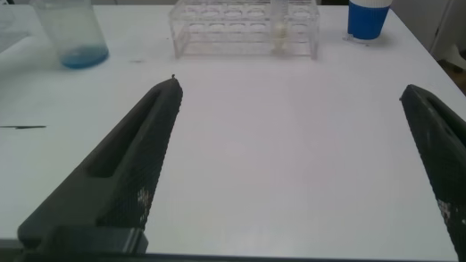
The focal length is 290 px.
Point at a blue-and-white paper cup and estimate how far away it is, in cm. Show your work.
Location: (370, 3)
Opposite edges: (349, 10), (387, 11)
Size in the image = √((387 - 349)² + (11 - 10)²) = 38 px
True size ≈ 6.4 cm
Depth = focal length · true size / size in the image = 290 · 6.4 / 38 = 48.8 cm
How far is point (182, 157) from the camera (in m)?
0.319
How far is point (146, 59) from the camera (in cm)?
48.5
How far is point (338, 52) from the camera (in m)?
0.498
